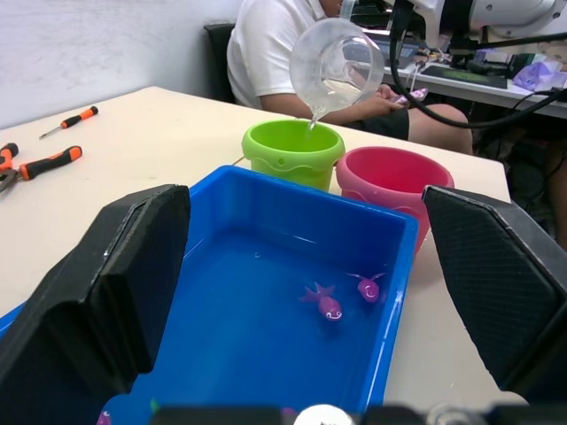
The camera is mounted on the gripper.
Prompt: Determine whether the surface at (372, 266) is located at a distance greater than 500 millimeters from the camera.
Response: Nope.

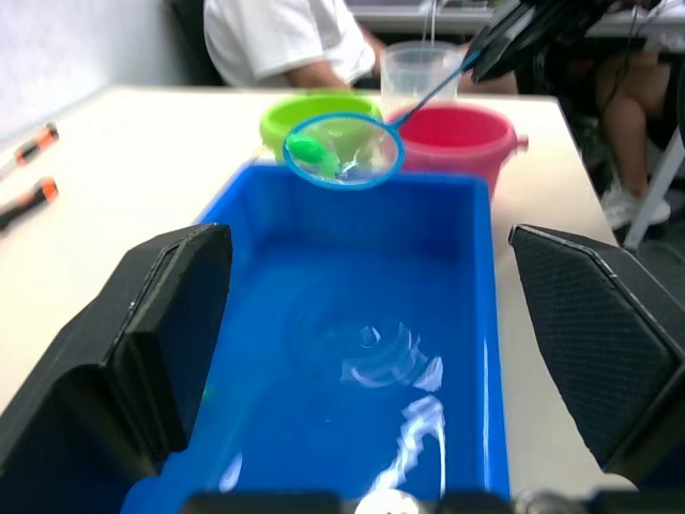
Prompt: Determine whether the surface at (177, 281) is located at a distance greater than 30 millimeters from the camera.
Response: Yep.

